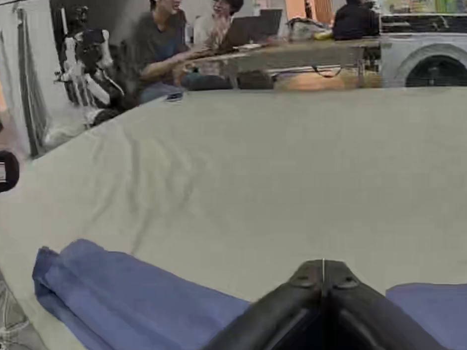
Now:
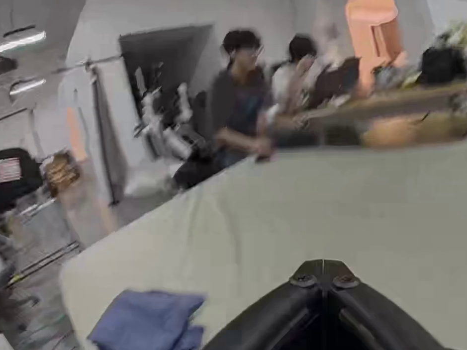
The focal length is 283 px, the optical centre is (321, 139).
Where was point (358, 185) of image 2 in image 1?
[256, 121]
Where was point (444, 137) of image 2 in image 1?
[353, 88]
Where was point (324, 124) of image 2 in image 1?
[235, 68]
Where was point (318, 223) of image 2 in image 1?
[211, 149]
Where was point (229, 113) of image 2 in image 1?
[145, 55]
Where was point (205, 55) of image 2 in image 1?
[131, 3]
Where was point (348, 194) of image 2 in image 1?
[245, 127]
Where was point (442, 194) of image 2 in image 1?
[331, 129]
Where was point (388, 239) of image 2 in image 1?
[271, 159]
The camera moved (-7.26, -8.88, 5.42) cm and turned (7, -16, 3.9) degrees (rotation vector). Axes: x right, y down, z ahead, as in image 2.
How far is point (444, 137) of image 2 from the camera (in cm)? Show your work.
In image 1: (353, 88)
Lens distortion: too large to triangulate
Depth ≈ 134.5 cm
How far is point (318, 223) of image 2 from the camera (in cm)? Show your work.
In image 1: (211, 149)
Lens distortion: too large to triangulate
Depth ≈ 71.3 cm
